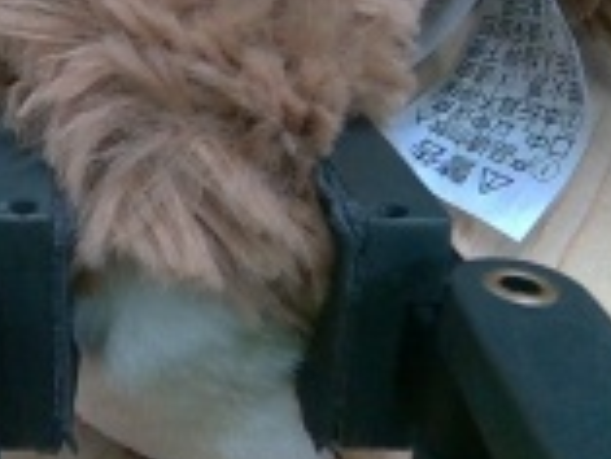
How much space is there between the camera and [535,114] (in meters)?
0.181

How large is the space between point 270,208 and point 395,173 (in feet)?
0.047

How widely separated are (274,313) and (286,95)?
0.073 ft

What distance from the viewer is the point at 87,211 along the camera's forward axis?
0.273ft

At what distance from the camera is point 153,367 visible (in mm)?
88

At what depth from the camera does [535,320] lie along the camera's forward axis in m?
0.076

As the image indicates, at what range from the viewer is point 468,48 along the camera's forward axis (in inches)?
7.21

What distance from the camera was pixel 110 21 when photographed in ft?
0.277

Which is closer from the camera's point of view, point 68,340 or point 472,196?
point 68,340

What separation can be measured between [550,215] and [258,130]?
104mm

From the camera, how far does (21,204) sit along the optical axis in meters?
0.078

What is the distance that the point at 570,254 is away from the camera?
17.4 cm

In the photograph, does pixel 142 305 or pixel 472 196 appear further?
pixel 472 196

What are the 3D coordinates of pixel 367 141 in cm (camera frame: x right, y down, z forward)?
(0.6, -1.0, 9.7)

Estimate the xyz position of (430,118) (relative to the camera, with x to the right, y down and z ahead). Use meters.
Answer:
(0.024, -0.022, 0.176)

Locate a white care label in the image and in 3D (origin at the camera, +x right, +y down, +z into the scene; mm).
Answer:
(503, 95), at (39, -27, 181)
